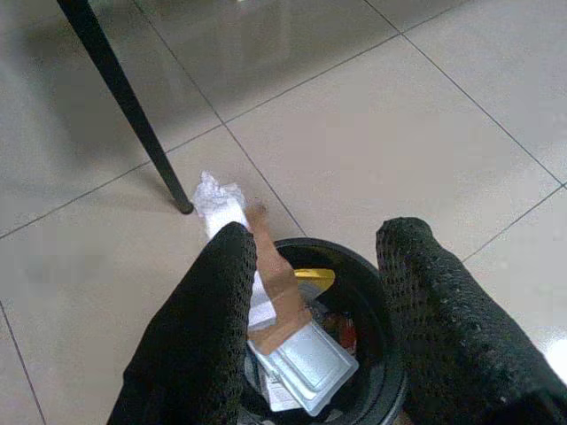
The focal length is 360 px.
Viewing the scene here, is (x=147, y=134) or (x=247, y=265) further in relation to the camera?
(x=147, y=134)

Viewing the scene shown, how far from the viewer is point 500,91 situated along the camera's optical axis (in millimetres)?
859

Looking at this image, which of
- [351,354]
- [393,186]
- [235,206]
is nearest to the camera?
[235,206]

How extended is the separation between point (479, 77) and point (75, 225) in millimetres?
978

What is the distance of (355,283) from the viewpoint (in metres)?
0.50

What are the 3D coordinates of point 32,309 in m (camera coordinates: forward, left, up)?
(0.658, 0.470, -0.182)

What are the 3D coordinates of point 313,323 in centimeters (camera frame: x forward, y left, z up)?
(56.4, -4.2, -17.7)

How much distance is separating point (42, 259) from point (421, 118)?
0.86 meters

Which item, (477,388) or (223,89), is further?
(223,89)

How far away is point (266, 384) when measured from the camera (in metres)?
0.55

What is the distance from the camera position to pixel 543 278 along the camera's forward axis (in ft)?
2.27

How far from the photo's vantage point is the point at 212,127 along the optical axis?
2.673 ft

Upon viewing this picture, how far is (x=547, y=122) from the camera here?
832mm

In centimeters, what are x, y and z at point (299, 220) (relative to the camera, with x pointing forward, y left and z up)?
(73.7, -2.6, -1.8)

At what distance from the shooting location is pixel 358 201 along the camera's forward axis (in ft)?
2.47

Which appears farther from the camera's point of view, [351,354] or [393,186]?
[393,186]

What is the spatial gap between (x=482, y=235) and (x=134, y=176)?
73.1cm

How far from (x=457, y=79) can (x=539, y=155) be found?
257 mm

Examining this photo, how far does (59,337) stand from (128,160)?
0.37 metres

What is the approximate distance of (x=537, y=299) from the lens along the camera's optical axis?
0.68 metres

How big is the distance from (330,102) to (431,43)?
32.0 centimetres

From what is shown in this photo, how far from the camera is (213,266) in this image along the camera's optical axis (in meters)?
0.08

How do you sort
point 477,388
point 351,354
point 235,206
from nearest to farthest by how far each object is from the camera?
point 477,388 → point 235,206 → point 351,354
